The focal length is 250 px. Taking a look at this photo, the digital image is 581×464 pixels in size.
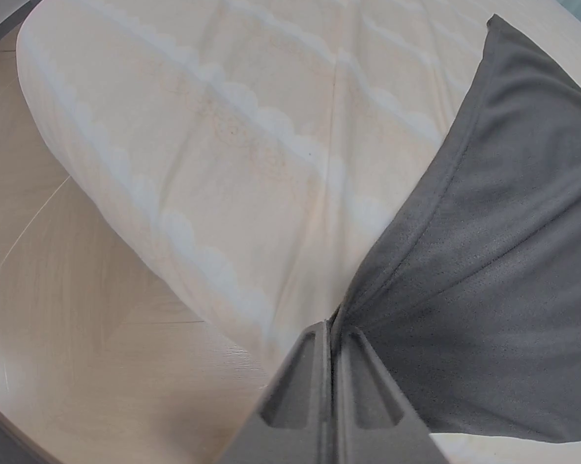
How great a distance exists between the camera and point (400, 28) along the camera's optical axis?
6.54 inches

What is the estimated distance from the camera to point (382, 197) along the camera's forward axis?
123 mm

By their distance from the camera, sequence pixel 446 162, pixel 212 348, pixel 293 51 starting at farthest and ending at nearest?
1. pixel 212 348
2. pixel 293 51
3. pixel 446 162

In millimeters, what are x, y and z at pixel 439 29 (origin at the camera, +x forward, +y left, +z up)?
(173, -141, 197)

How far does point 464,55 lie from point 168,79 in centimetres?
24.8

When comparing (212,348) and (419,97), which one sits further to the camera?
(212,348)

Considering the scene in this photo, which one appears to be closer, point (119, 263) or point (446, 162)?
point (446, 162)

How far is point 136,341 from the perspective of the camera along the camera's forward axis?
1.548ft

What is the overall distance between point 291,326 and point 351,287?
32 mm

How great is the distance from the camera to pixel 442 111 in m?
0.142

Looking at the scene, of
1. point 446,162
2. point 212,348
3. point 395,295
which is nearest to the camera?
point 395,295

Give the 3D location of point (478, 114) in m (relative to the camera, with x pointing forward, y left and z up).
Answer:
(0.136, -0.131, 0.080)

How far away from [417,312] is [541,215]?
0.112 m

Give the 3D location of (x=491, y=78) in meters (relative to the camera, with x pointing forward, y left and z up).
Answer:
(0.151, -0.170, 0.130)

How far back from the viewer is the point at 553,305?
0.363ft

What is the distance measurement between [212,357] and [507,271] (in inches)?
19.58

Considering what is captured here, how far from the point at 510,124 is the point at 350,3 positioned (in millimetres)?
173

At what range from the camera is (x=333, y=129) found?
0.432 ft

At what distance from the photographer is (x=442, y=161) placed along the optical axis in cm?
12.7

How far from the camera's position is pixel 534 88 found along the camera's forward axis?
0.469 feet

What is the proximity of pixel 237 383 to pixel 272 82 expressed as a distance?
50.7cm

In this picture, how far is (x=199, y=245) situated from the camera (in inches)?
4.65

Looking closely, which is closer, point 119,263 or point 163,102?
point 163,102
